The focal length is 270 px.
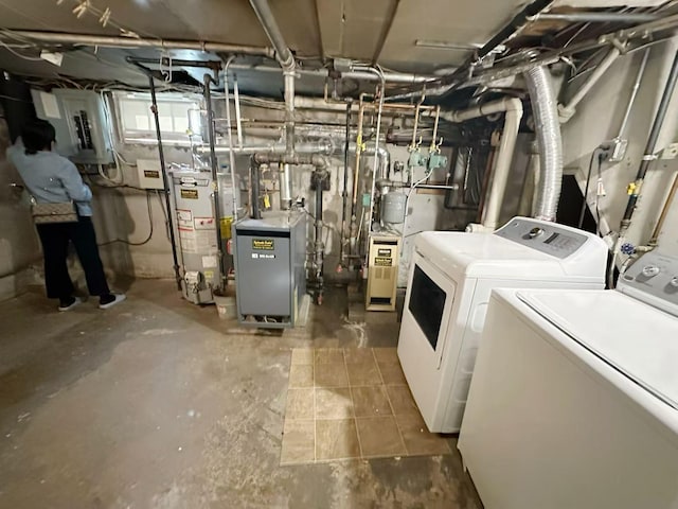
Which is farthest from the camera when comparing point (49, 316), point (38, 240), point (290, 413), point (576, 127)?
point (38, 240)

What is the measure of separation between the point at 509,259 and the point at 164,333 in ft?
9.22

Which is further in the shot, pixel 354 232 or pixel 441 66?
pixel 354 232

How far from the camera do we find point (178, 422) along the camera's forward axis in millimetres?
1650

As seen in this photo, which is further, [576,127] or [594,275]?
[576,127]

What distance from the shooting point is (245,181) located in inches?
131

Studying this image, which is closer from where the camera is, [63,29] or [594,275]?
[594,275]

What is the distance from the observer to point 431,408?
1.59 m

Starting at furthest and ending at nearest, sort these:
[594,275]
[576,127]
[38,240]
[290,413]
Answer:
[38,240] > [576,127] > [290,413] > [594,275]

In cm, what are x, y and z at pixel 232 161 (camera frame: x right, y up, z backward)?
(-105, 91, -263)

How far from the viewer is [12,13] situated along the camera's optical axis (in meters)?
1.64

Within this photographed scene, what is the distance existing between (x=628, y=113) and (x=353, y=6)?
1871mm

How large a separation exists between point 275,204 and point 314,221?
1.72ft

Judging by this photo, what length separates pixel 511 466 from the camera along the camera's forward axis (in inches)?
41.3

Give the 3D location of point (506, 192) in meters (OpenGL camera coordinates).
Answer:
(1.98, 0.73, -3.17)

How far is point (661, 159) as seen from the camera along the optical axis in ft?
5.18

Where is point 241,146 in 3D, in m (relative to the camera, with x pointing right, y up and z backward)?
(-0.99, 1.09, -2.71)

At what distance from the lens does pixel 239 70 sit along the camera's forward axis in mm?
2391

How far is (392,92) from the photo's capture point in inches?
108

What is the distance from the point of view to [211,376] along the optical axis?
79.4 inches

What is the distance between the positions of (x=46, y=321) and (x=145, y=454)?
2.11 m

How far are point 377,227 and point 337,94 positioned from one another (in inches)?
56.7

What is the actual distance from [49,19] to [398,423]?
3.42 metres
